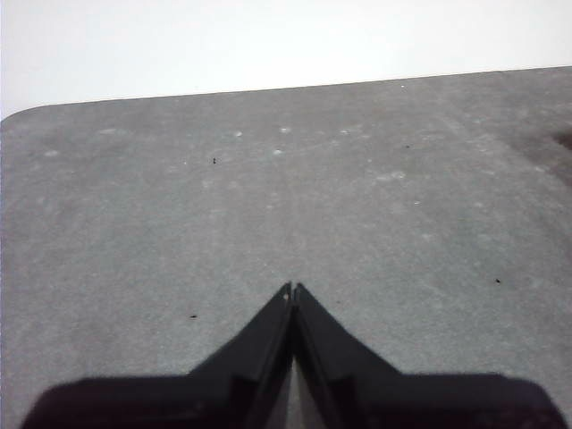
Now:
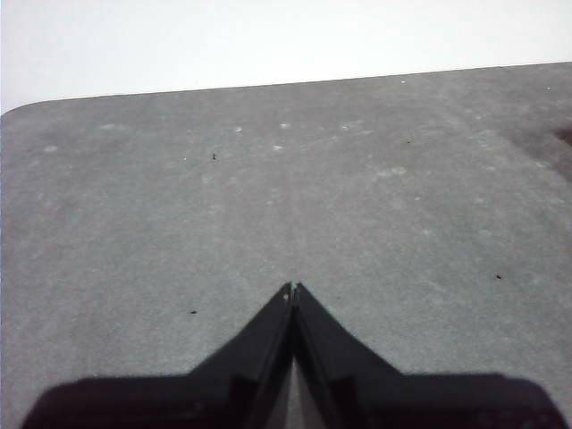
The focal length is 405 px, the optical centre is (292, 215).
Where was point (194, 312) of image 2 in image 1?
[194, 316]
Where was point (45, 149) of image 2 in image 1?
[45, 154]
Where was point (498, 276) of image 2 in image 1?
[497, 280]
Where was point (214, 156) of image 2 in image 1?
[214, 161]
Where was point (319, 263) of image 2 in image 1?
[319, 267]
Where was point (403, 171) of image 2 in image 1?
[402, 175]
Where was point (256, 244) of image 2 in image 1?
[257, 248]
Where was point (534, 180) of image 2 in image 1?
[533, 185]
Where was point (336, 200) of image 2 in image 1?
[336, 204]
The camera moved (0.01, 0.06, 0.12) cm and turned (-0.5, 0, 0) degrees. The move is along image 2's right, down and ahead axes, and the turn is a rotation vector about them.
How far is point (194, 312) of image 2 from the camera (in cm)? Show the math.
In image 1: (194, 316)
Lens distortion: small
With the camera's turn undone = (194, 316) rotated by (0.5, 0, 0) degrees = (194, 312)
Shift in x = 194 - 194 = 0 px, too small to triangulate
Depth by eye ≈ 27.6 cm
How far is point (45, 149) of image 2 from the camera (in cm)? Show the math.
In image 1: (45, 154)
Lens distortion: small
With the camera's turn undone = (45, 154) rotated by (0.5, 0, 0) degrees = (45, 150)
Shift in y = 150 - 149 = 1 px, too small to triangulate
Depth by eye ≈ 50.9 cm
